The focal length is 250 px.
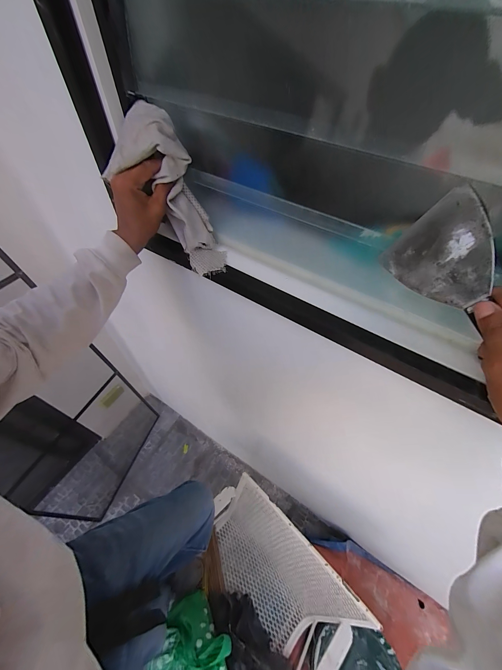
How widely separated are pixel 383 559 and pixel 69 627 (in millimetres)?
1427

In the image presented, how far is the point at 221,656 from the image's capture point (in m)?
0.720

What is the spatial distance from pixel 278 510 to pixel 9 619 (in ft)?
2.655

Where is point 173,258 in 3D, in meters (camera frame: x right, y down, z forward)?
(-0.138, -0.136, 0.452)

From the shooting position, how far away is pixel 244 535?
41.97 inches

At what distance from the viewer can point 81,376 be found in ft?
3.637

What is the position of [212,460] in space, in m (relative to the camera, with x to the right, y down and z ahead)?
(-0.236, 0.765, 1.559)

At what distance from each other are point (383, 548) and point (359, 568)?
0.236 metres

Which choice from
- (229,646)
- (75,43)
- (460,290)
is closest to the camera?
(460,290)

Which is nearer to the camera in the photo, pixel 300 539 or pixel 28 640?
pixel 28 640

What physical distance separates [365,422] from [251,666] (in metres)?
0.894

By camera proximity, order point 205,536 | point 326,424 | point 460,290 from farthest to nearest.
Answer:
point 326,424, point 205,536, point 460,290

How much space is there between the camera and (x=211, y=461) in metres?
1.555

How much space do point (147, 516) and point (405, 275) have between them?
655 millimetres

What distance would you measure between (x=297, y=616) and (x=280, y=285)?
1.269 m

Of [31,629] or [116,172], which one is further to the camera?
[116,172]

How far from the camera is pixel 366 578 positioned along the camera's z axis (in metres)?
1.225

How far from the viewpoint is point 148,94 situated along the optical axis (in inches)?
13.02

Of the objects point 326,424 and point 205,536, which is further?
point 326,424

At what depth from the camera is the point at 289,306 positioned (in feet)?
1.265

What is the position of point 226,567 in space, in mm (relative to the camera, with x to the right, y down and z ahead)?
(-105, 983, 1077)

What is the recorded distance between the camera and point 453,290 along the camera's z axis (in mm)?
247

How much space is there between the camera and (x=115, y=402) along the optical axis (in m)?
1.532
